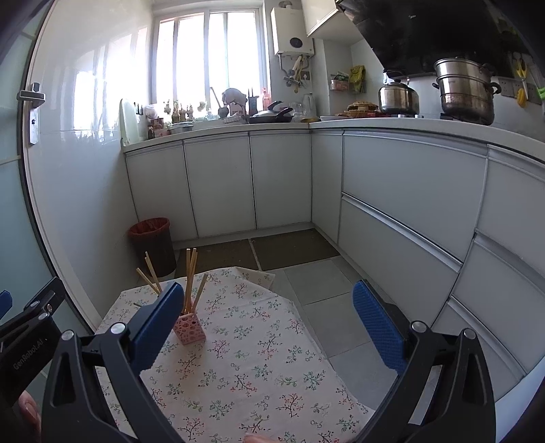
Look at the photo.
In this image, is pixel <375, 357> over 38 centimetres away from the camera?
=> yes
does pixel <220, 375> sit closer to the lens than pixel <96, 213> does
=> yes
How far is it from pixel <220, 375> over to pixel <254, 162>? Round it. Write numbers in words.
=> one hundred sixteen centimetres
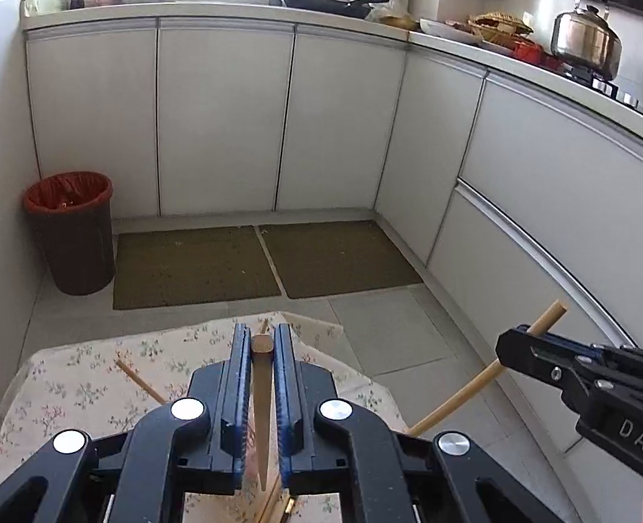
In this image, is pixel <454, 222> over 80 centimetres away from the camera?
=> yes
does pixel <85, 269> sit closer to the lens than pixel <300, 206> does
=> yes
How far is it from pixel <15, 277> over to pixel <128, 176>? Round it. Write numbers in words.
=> forty-nine centimetres
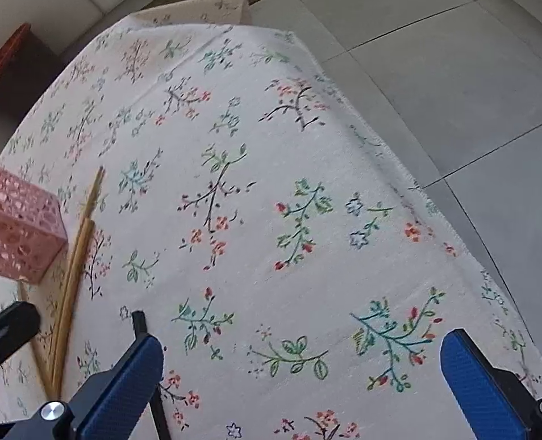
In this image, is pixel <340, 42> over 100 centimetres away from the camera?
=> no
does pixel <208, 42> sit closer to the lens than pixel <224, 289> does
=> no
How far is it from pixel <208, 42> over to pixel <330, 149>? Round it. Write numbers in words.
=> eighteen centimetres
